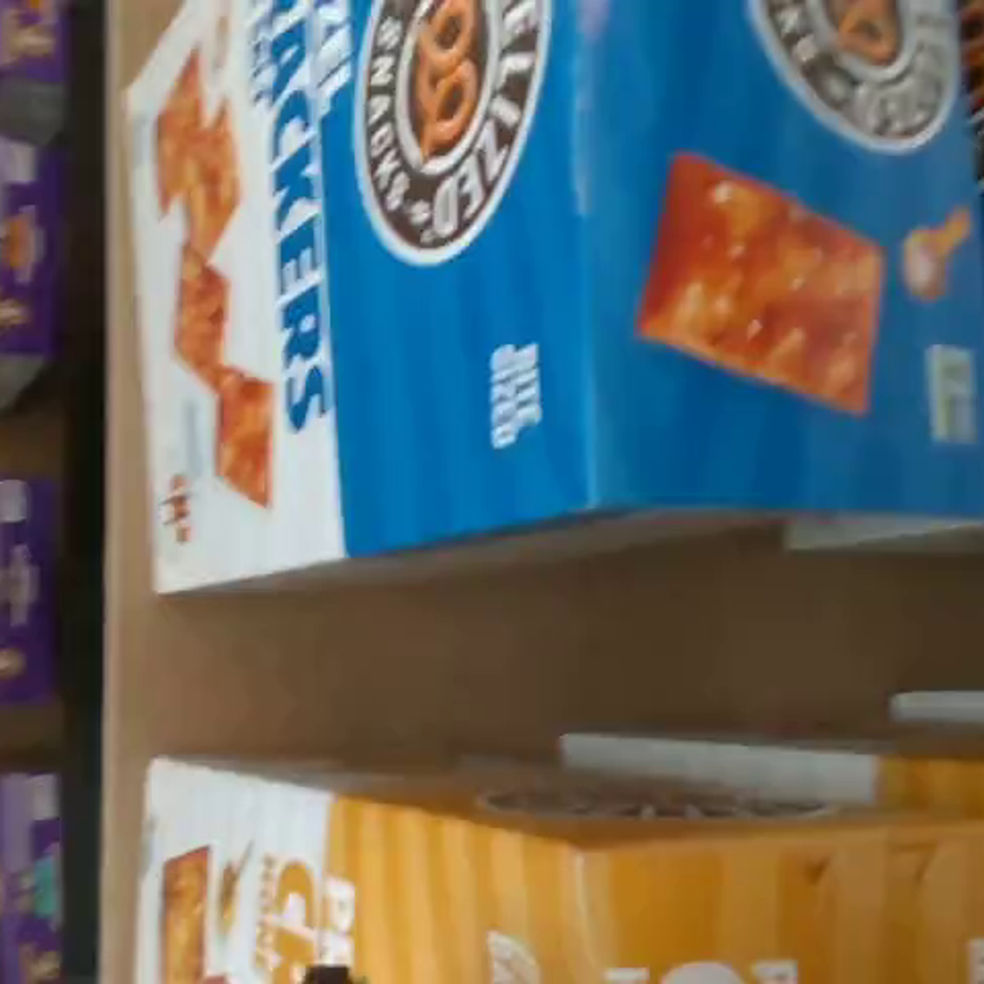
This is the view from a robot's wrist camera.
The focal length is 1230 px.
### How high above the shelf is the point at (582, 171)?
around 21.3 cm

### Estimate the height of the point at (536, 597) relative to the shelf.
around 0.0 cm

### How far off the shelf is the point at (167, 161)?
around 4.5 cm

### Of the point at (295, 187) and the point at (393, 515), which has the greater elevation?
the point at (393, 515)

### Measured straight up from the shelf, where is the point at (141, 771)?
around 0.0 cm

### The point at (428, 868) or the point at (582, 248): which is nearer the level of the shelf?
the point at (428, 868)

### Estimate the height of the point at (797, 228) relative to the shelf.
around 22.0 cm

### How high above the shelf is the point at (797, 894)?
around 21.9 cm

